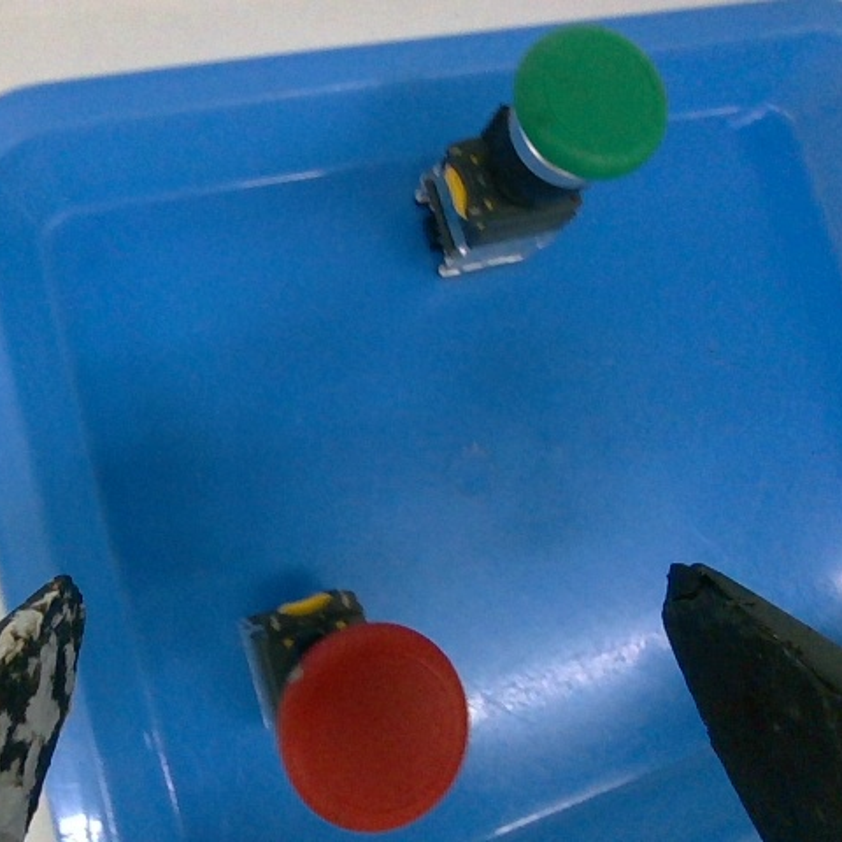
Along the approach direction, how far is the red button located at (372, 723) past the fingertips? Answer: Roughly 0.015 m.
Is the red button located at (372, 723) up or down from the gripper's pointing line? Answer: Down.
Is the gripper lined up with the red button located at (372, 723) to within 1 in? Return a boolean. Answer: False
